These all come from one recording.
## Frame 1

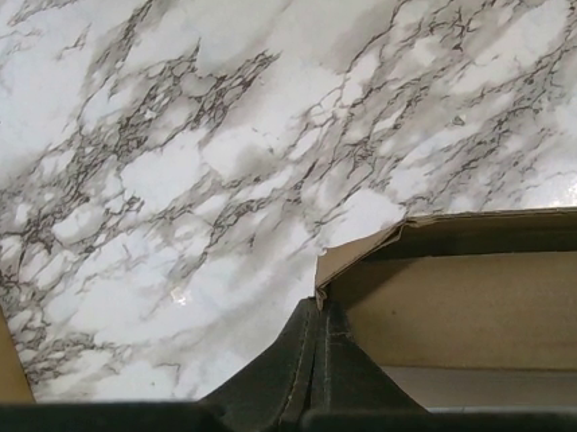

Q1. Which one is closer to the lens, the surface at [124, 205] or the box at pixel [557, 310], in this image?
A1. The box at pixel [557, 310]

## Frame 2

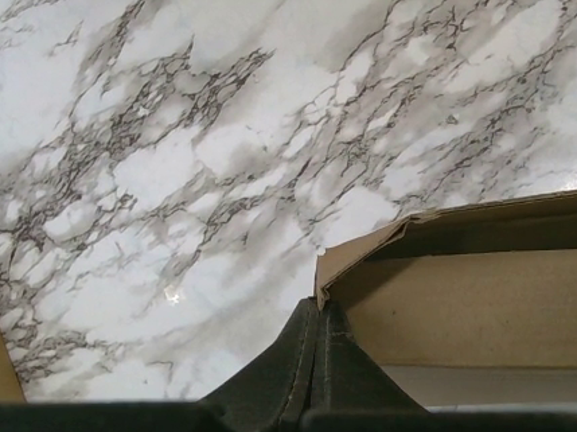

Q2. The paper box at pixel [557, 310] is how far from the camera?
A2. 12.6 cm

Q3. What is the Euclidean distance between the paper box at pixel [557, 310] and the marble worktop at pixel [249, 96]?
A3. 24.0 cm

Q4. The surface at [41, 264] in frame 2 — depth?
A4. 35.4 cm

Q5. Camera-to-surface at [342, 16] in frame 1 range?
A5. 31.6 cm

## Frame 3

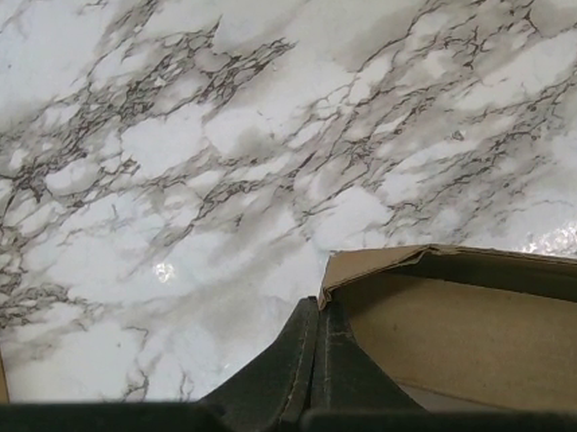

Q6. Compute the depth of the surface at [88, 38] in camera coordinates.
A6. 38.6 cm

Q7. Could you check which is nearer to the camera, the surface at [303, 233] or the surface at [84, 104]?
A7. The surface at [303, 233]

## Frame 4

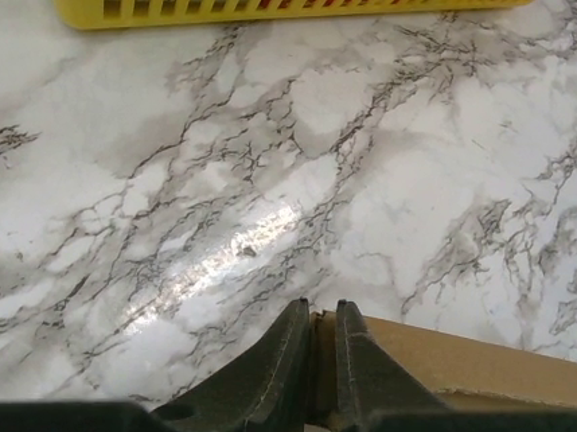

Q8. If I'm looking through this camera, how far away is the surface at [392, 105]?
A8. 36.4 cm

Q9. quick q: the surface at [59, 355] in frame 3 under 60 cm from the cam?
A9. Yes

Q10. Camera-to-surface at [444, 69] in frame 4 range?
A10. 39.8 cm

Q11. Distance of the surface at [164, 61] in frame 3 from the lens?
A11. 35.9 cm

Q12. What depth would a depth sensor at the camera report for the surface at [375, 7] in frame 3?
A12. 31.9 cm

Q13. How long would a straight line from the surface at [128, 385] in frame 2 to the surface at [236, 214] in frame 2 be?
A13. 11.8 cm

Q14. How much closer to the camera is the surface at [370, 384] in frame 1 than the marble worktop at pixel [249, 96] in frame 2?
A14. 24.1 cm

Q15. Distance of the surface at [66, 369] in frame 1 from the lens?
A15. 33.5 cm

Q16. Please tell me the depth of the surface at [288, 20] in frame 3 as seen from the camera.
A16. 33.7 cm

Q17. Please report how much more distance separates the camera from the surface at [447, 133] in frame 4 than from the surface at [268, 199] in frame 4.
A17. 7.2 cm

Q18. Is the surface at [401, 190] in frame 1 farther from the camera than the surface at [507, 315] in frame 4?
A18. No

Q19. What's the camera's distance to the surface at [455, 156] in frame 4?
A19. 37.2 cm

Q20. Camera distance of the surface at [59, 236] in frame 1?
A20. 35.8 cm

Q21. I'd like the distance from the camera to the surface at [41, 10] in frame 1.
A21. 40.8 cm

